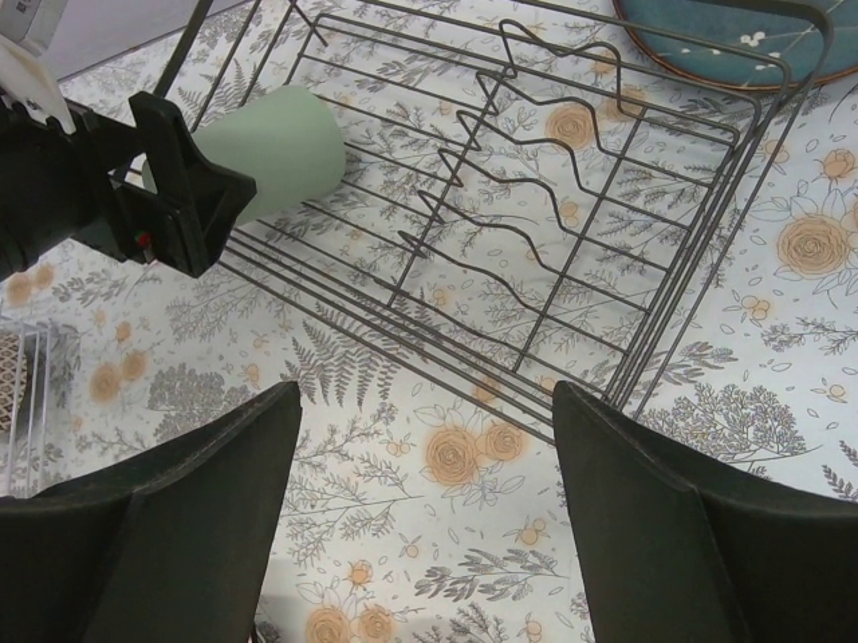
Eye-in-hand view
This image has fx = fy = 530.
Prompt: Along the approach axis only, how far from the fingertips to the rack @ (540,139) (meters)?
Response: 0.289

Prompt: Along the approach axis only, how far from the fingertips to the round teal plate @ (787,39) (meters)?
Response: 0.288

Prompt: How much lateral travel brings the tool tip in line with the round teal plate (meters)?
Response: right by 0.237

Prompt: Could you tell me how far to the left or right the rack @ (540,139) is from the fingers (meters)?
Response: right by 0.086

